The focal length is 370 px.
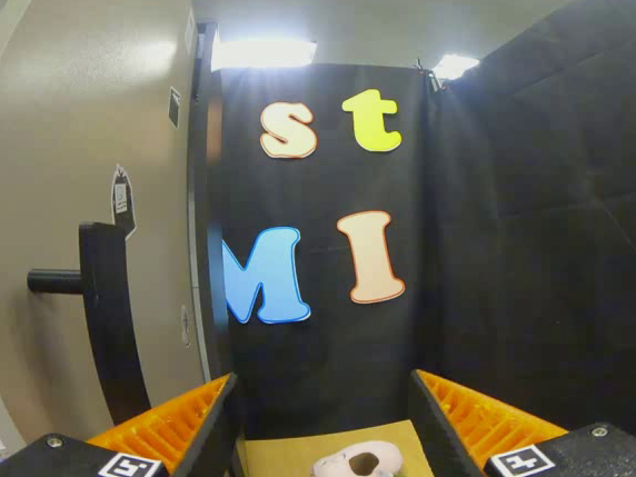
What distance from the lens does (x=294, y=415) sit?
28.6 centimetres

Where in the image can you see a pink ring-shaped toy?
(361, 476)

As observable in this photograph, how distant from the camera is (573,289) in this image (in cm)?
20.5

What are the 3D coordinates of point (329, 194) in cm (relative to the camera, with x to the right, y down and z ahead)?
(1.1, -4.7, 32.8)

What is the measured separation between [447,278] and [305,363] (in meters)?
0.154

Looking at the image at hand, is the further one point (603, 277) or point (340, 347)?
point (340, 347)

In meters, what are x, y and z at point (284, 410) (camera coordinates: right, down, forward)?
(-0.031, 0.177, 0.285)

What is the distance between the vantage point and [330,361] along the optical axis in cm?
29.6

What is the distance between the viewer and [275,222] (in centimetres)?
31.3

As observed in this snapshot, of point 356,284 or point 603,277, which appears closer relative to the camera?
point 603,277

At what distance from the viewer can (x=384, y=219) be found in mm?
328

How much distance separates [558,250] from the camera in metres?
0.219

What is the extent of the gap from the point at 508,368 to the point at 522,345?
0.026 meters

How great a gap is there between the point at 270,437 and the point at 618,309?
1.020 feet

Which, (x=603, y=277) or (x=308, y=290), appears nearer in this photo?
(x=603, y=277)

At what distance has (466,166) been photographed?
1.024ft

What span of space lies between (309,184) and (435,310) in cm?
18.0

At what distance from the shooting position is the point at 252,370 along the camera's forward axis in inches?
11.18
